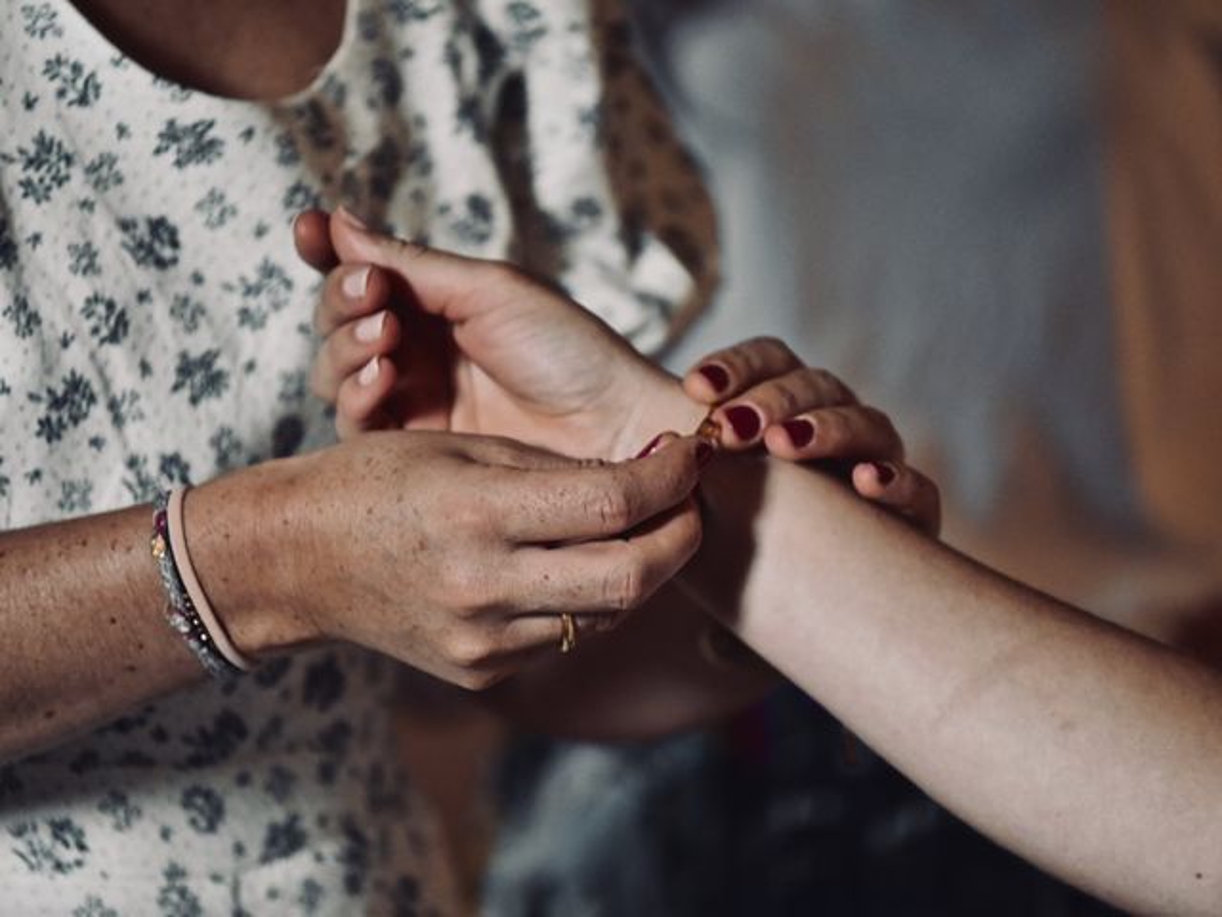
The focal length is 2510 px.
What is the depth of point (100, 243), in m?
0.808
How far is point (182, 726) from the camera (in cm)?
84.2
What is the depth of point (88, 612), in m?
0.744
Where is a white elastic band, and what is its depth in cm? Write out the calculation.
Location: (195, 587)
Opposite edges: (170, 491), (243, 671)
Apparent size = sqrt((243 - 170)**2 + (671 - 491)**2) = 194 px
Physical size ~ 5.7 cm
Distance = focal length * physical size / apparent size = 2510 * 5.7 / 194 = 73.7 cm
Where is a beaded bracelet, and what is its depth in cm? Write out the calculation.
Location: (182, 595)
Opposite edges: (157, 499), (220, 677)
Apparent size = sqrt((220 - 157)**2 + (677 - 499)**2) = 189 px
Physical size ~ 5.6 cm
Distance = focal length * physical size / apparent size = 2510 * 5.6 / 189 = 74.4 cm
